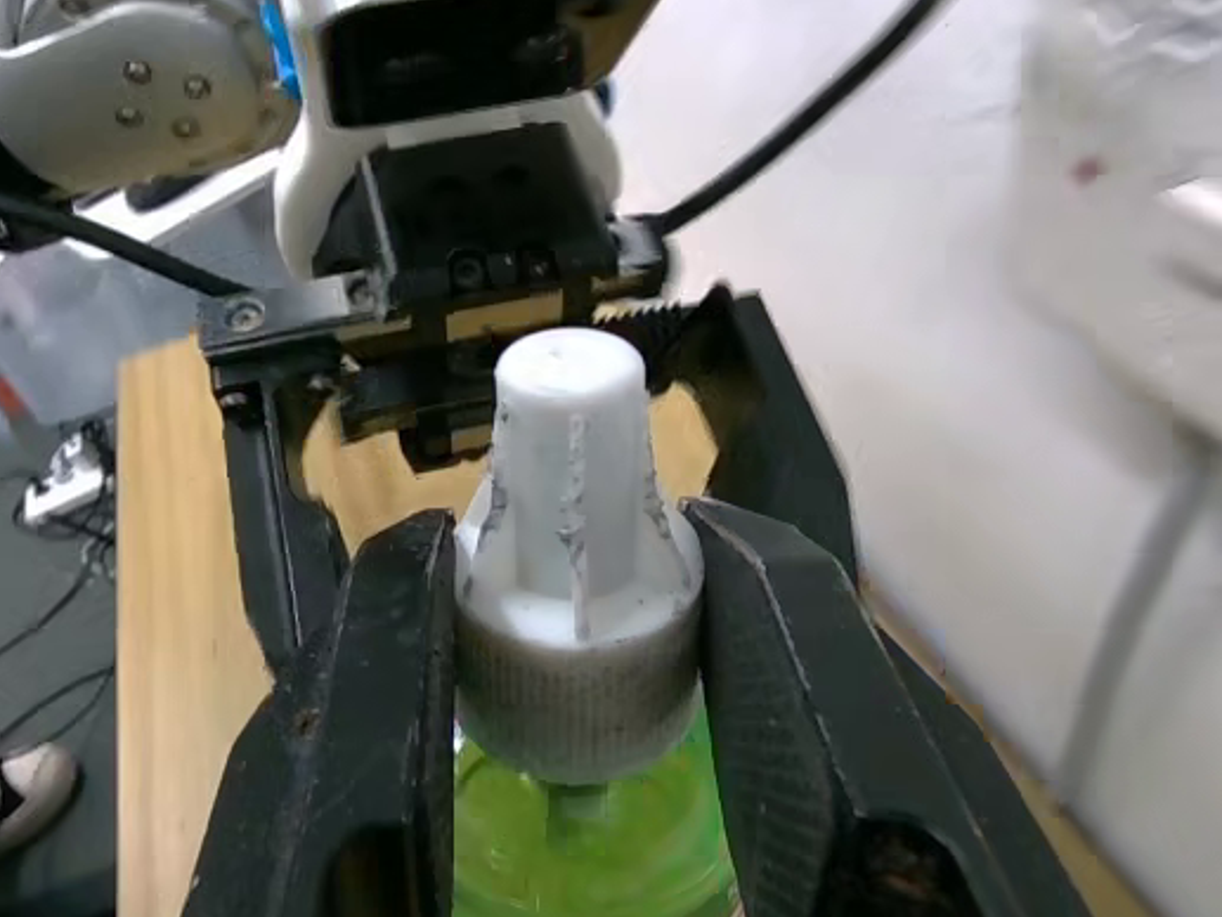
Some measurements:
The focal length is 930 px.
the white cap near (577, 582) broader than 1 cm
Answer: Yes.
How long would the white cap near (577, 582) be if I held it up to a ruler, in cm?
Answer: Approx. 4.5 cm.
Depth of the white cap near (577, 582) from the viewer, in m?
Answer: Approx. 0.085 m.
